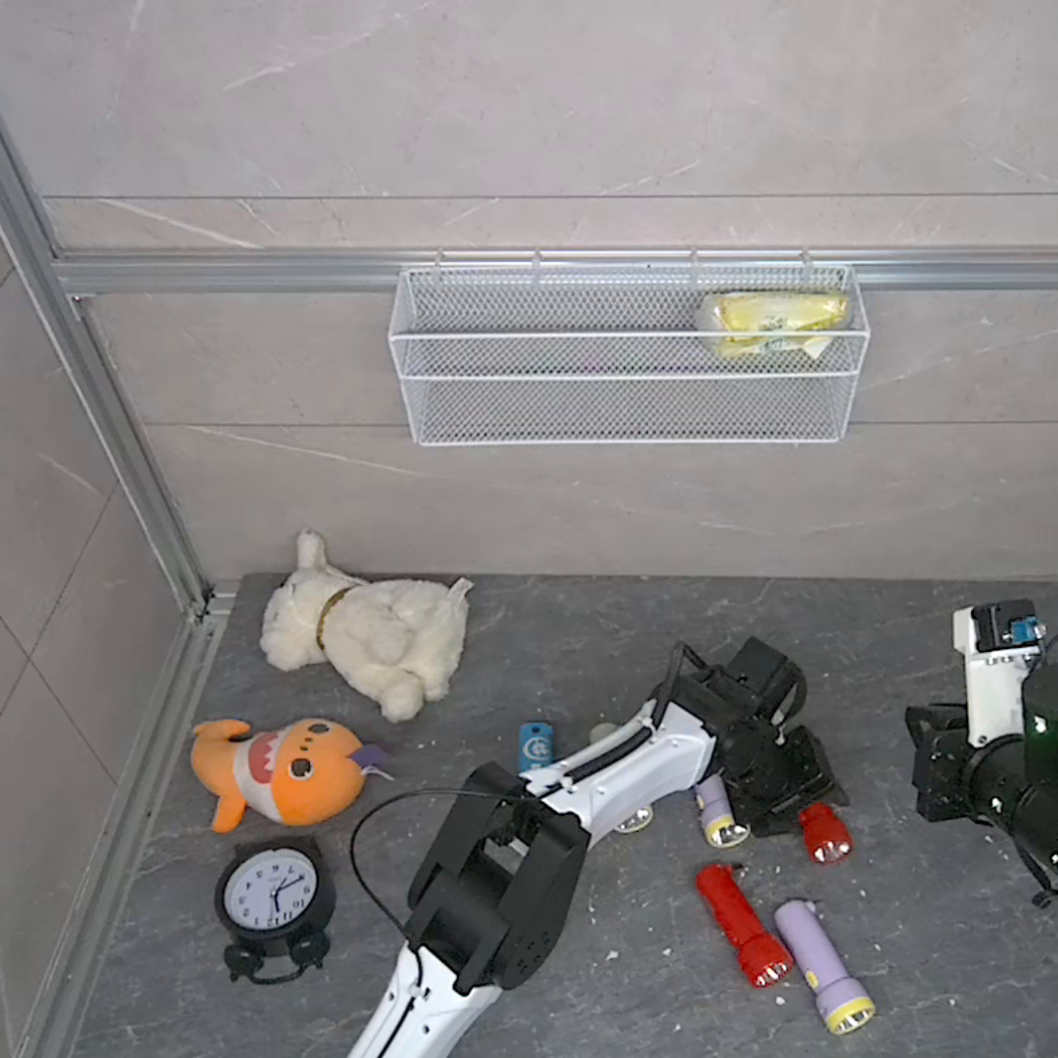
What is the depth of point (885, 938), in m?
0.94
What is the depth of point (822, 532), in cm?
121.4
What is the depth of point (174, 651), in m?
1.24
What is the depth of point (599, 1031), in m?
0.88
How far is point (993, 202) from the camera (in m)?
0.91
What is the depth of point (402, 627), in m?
1.04
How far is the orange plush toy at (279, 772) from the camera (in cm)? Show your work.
Edges: (279, 722), (279, 822)
Physical size ≈ 10.3 cm
Size in the image = 822 − 722 = 100 px
Focal length ≈ 970 px
Distance from the camera = focal length × physical size / size in the image = 970 × 10.3 / 100 = 99.9 cm
